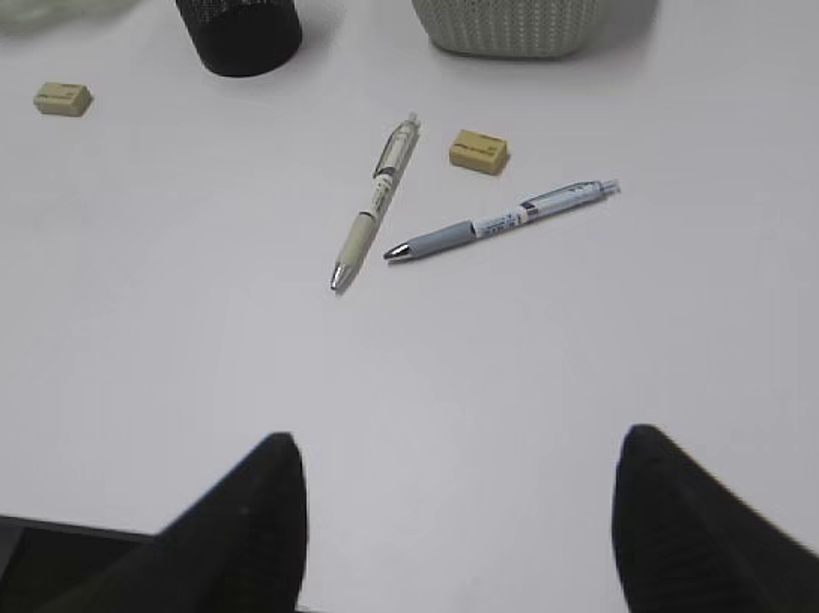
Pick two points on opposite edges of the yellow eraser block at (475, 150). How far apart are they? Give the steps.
Actual size ≈ 3.4 cm
Opposite edges: (452, 145), (505, 158)
Size in the image = √((505 − 452)² + (158 − 145)²) = 55 px
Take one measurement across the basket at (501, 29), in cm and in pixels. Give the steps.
Actual size ≈ 11.6 cm
Opposite edges: (424, 28), (595, 28)
Size in the image = 595 − 424 = 171 px
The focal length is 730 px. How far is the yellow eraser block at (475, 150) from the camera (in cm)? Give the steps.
Distance from the camera = focal length × actual size / size in the image = 730 × 3.4 / 55 = 45.1 cm
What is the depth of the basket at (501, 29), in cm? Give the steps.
Distance from the camera = focal length × actual size / size in the image = 730 × 11.6 / 171 = 49.5 cm
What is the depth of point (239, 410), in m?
0.38
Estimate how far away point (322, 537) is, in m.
0.34
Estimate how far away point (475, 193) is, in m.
0.45
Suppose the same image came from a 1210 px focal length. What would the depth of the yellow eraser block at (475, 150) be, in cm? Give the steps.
Distance from the camera = focal length × actual size / size in the image = 1210 × 3.4 / 55 = 74.8 cm
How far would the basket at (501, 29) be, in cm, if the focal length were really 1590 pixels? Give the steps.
Distance from the camera = focal length × actual size / size in the image = 1590 × 11.6 / 171 = 107.9 cm
